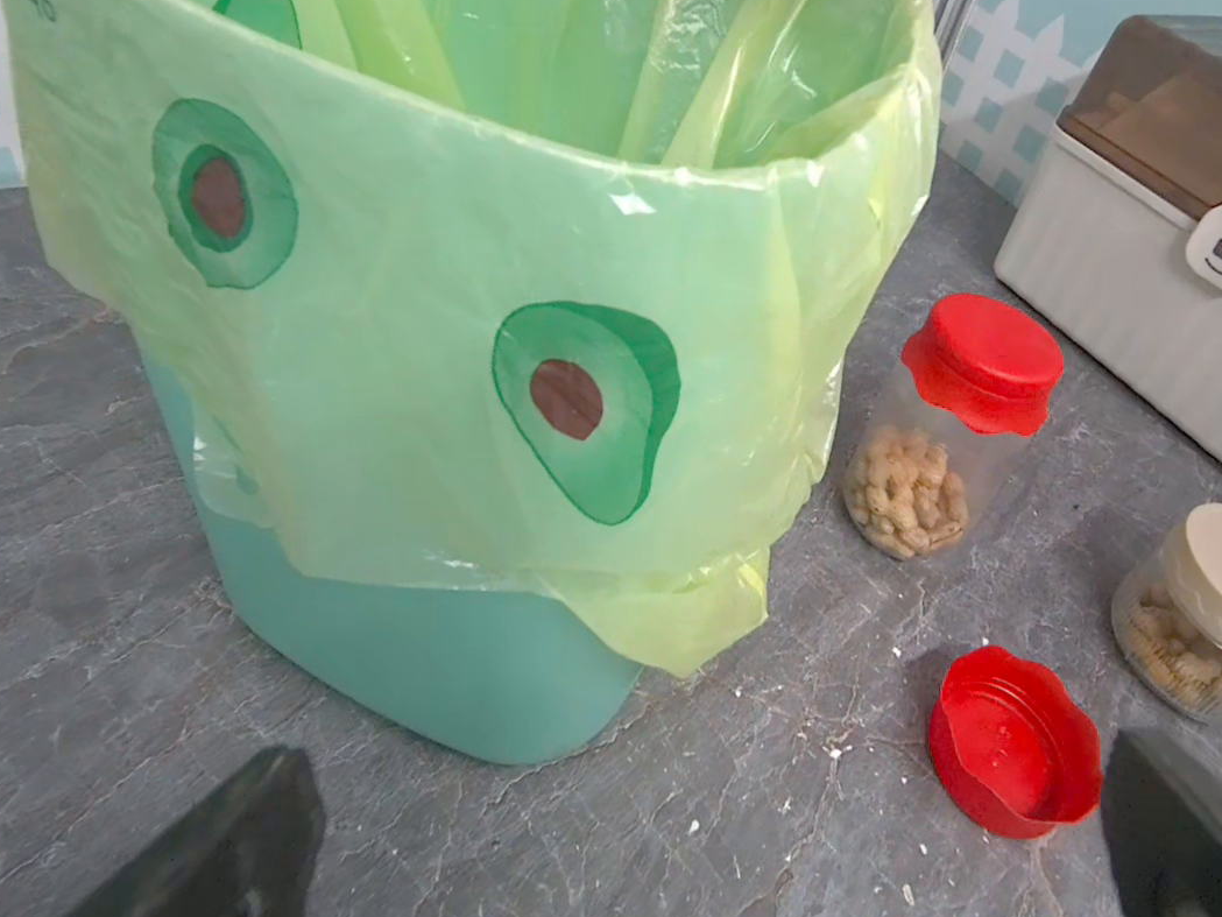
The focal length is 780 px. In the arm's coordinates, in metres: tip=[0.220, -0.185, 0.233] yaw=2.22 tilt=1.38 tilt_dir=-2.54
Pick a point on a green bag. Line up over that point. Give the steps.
Green bag: pixel (477, 133)
Going straight down, the gripper lands: below the picture
Gap right in the picture ≈ -0.045 m
Gap up in the picture ≈ 0.076 m
Picture right, in the arm's axes = (cos(yaw), sin(yaw)) = (cos(2.22), sin(2.22)) = (-0.605, 0.797)
Picture up, in the arm's axes = (-sin(yaw), cos(yaw)) = (-0.797, -0.605)
Move = gap right * picture right + gap up * picture up = -0.045 * (-0.605, 0.797) + 0.076 * (-0.797, -0.605) = (-0.033, -0.082) m
New position = tip + move = (0.220, -0.185) + (-0.033, -0.082) = (0.187, -0.267) m
Length of the move = sqrt((-0.033)^2 + (-0.082)^2) = 0.088 m
Lined up before moving (within 0.02 m)? 0.088 >= 0.02, so no
